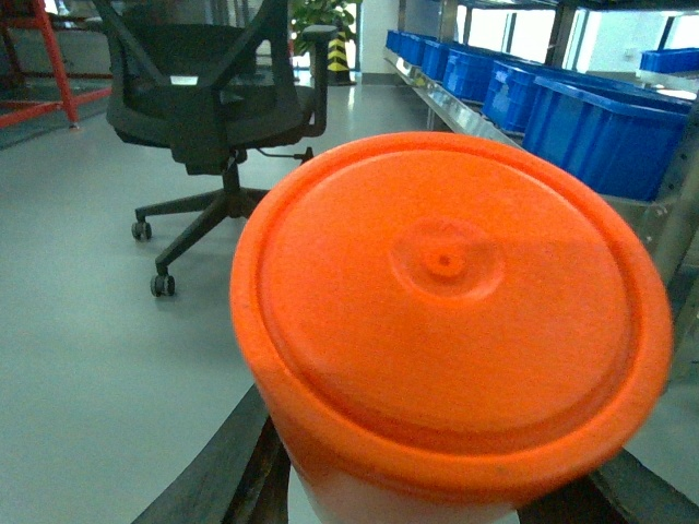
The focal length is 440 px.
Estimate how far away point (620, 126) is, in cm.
74.8
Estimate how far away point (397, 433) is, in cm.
6.1
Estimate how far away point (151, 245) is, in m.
1.37
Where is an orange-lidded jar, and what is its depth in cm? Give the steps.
Position in the image: (448, 317)
Edge pixels: (369, 137), (534, 498)
Size in the image = √((534 - 369)² + (498 - 137)²) = 397 px
True size ≈ 5.7 cm
Depth = focal length · true size / size in the image = 440 · 5.7 / 397 = 6.3 cm
